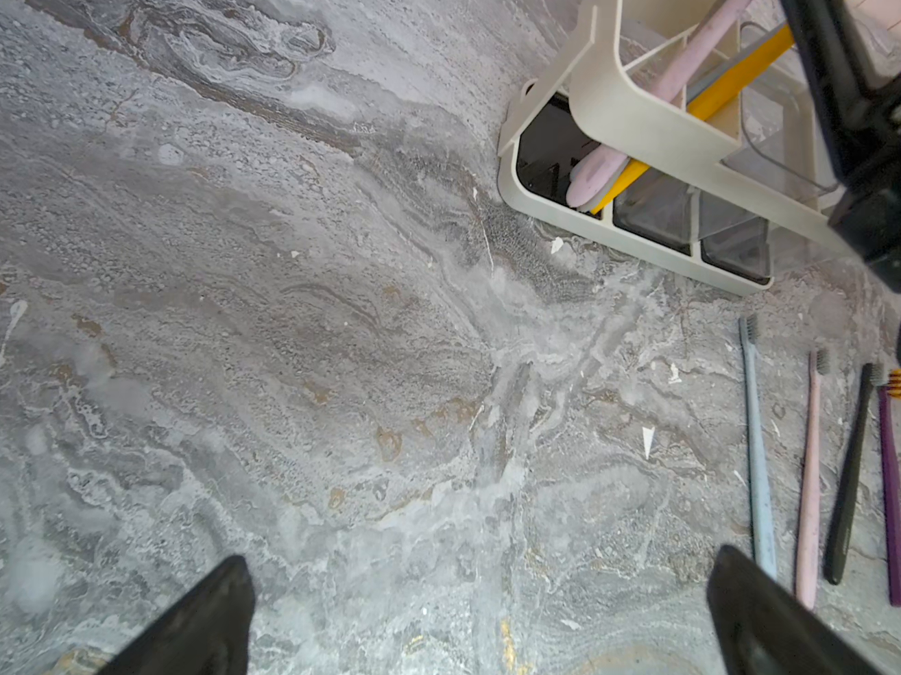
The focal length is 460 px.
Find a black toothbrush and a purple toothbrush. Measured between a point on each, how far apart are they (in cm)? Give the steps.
Black toothbrush: pixel (846, 499), depth ~ 35.1 cm
Purple toothbrush: pixel (897, 542), depth ~ 36.4 cm
Gap across the image ~ 6.3 cm
Depth gap = 36.4 - 35.1 = 1.3 cm
Total distance = sqrt(gap across the image**2 + depth gap**2) = sqrt(6.3**2 + 1.3**2) = 6.4 cm
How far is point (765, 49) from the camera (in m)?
0.198
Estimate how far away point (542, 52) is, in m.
0.327
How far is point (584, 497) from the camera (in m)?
0.270
